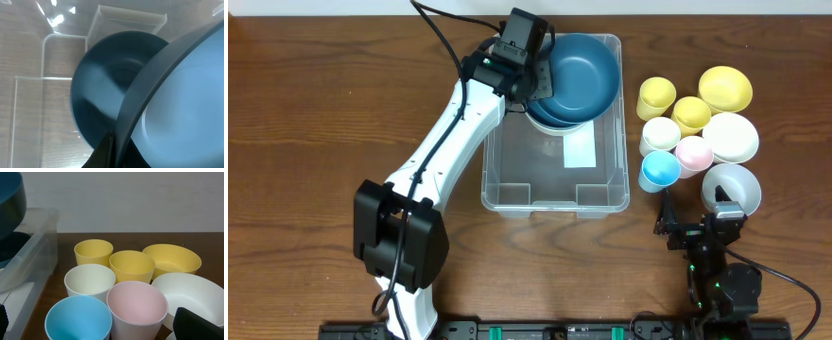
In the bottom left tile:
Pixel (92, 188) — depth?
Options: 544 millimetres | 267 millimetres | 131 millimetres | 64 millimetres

544 millimetres

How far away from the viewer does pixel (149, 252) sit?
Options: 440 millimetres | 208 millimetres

440 millimetres

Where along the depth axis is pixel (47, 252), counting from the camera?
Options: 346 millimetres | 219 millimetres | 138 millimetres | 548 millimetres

346 millimetres

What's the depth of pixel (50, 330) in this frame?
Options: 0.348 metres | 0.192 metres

0.192 metres

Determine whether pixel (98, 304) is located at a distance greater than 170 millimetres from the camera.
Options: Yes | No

Yes

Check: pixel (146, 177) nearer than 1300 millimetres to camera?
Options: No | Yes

Yes

